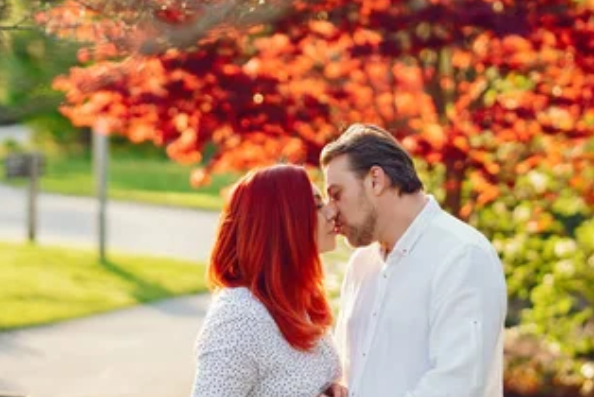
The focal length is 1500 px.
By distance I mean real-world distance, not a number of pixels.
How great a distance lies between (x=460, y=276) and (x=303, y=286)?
408 millimetres

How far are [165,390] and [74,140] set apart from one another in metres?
29.6

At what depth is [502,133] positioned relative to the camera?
352 inches

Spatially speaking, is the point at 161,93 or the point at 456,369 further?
the point at 161,93

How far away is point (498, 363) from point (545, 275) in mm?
6718

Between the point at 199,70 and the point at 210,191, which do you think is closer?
the point at 199,70

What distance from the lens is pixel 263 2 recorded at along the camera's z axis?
5.58 m

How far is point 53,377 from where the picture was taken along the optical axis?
440 inches

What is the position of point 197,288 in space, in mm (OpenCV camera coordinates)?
(-1103, 998, 16623)

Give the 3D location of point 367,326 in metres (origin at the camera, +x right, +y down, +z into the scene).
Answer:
(0.18, 0.32, 3.76)

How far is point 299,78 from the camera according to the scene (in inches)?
348

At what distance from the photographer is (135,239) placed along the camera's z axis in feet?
70.2

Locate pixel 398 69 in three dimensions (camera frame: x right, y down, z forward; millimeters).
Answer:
(626, -800, 9278)

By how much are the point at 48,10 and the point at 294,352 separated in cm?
198

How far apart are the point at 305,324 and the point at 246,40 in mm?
5223

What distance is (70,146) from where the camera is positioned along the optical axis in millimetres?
39610

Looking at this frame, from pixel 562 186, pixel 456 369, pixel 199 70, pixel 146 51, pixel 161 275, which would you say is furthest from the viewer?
pixel 161 275

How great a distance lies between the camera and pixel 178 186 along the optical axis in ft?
101

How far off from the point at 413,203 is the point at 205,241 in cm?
1807

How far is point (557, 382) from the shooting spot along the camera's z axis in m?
10.3

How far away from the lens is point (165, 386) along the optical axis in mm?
10897

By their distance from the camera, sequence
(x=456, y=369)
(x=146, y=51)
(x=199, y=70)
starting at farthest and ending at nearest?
(x=199, y=70), (x=146, y=51), (x=456, y=369)

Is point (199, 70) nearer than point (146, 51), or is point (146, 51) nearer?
point (146, 51)
